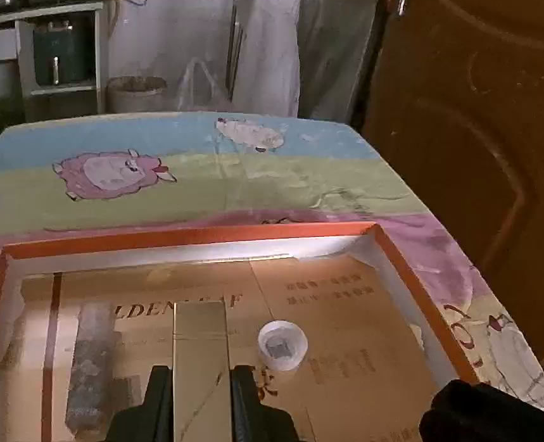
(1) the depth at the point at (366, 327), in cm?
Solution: 26.9cm
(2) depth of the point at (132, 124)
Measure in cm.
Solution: 49.7cm
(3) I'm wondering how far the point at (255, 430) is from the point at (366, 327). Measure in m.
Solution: 0.206m
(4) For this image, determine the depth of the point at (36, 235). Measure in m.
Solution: 0.288m
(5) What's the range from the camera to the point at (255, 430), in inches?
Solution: 3.1in
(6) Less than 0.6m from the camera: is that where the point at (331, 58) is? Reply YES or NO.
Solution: NO
